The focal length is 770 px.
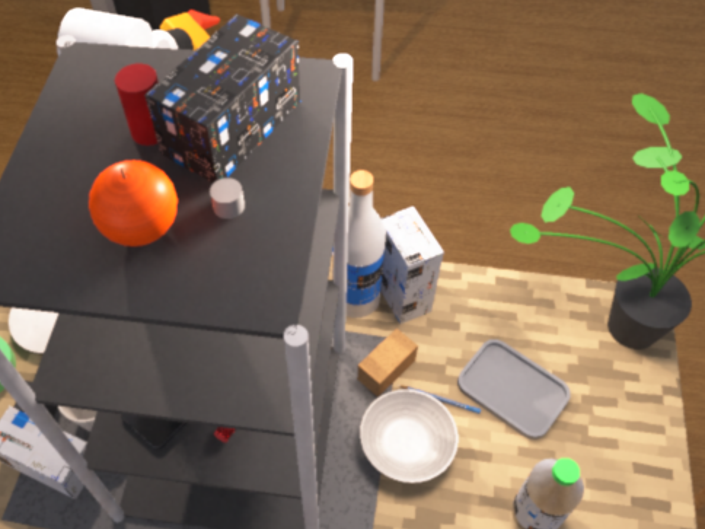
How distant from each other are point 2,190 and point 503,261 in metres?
1.873

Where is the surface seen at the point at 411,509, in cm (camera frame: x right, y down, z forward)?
(8.1, 34.0, 108.4)

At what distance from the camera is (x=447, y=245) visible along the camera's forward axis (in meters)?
2.382

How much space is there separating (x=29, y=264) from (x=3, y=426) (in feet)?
1.865

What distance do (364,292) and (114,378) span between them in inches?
20.12

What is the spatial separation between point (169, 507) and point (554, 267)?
5.159 ft

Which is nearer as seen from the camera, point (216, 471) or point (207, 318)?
point (207, 318)

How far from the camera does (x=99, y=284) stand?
23.04 inches

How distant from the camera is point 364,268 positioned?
113.5 cm

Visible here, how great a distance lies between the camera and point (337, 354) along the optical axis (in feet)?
3.952

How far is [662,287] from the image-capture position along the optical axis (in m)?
1.146

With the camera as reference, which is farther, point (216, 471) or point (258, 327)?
point (216, 471)

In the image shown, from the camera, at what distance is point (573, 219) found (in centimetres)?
244.7

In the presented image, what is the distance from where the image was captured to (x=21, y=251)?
0.601 meters

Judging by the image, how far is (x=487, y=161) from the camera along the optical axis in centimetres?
257.6

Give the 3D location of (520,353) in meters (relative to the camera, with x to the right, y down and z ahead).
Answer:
(0.257, 0.136, 1.209)
